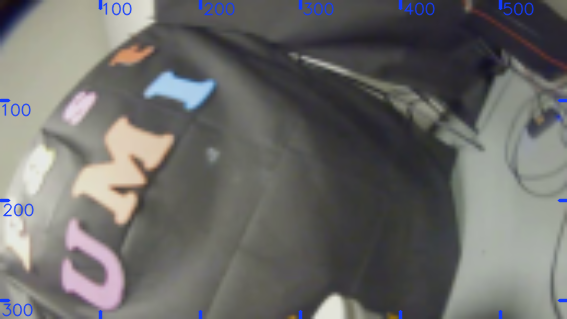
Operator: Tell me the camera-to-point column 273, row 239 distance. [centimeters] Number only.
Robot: 67.7
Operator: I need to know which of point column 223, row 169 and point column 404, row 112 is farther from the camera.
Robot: point column 404, row 112
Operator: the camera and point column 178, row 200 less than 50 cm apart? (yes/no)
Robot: no
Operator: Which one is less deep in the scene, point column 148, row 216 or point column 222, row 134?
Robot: point column 148, row 216
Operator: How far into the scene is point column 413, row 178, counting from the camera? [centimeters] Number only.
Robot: 79.9
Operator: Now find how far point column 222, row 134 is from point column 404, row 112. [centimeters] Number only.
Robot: 74.9
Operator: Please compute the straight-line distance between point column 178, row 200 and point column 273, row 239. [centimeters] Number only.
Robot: 31.8
